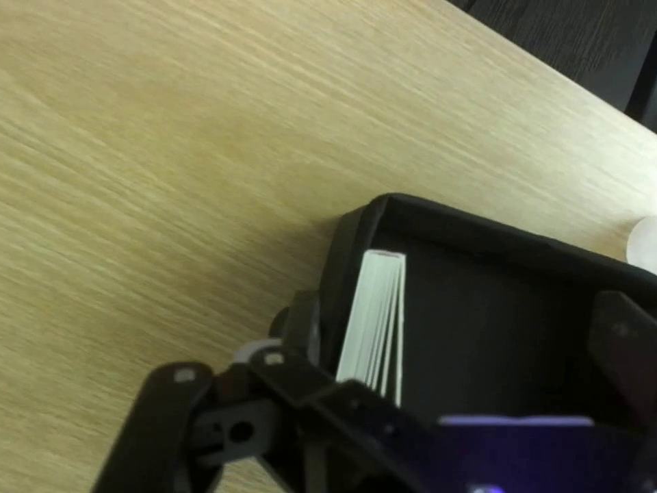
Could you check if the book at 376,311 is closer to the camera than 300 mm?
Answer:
Yep
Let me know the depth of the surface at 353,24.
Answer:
275 mm
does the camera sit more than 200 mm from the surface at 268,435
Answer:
Nope
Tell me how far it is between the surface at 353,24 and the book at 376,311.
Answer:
182 mm
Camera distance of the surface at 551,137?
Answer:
296 mm
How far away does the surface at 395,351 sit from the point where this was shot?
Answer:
165 mm
